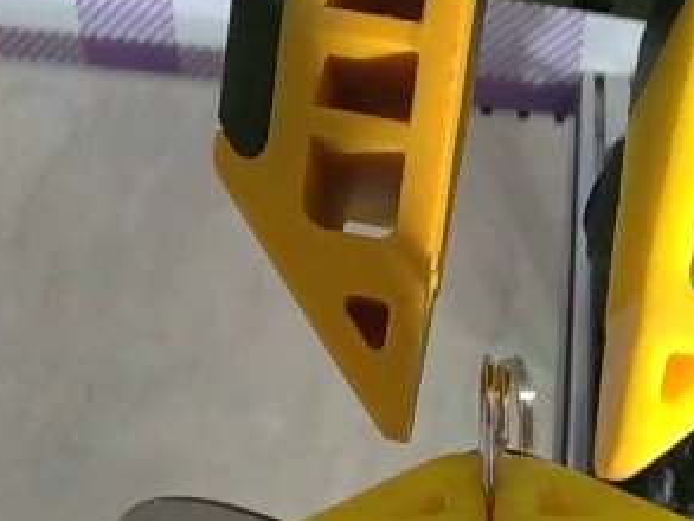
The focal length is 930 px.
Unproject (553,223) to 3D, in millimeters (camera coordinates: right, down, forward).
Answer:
(137, -24, 610)

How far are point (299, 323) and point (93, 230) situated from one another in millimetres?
160

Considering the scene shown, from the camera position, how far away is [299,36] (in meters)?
0.101

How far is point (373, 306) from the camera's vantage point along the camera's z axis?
0.106 meters

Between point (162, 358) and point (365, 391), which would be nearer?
point (365, 391)

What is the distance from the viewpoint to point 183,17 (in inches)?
32.09

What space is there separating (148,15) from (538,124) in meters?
0.359

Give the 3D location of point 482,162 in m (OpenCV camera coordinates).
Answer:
(0.098, -0.071, 0.667)

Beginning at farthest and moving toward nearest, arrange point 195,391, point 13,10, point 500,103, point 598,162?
1. point 13,10
2. point 500,103
3. point 598,162
4. point 195,391

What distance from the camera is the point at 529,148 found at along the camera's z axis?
26.70 inches

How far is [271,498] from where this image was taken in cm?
46.8

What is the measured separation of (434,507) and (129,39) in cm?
81.6

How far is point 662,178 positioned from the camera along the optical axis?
99 mm

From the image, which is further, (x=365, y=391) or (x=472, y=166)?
(x=472, y=166)

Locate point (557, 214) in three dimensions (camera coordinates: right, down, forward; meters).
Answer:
(0.143, -0.031, 0.619)

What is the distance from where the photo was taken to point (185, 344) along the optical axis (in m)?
0.545

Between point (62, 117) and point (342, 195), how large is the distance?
0.654 metres

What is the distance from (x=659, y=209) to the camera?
98 millimetres

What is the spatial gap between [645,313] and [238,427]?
0.418 metres

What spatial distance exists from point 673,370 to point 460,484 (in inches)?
1.30

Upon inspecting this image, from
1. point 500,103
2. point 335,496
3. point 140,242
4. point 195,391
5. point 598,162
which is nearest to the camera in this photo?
point 335,496

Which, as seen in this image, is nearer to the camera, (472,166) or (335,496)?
(335,496)

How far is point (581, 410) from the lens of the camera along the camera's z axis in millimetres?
490
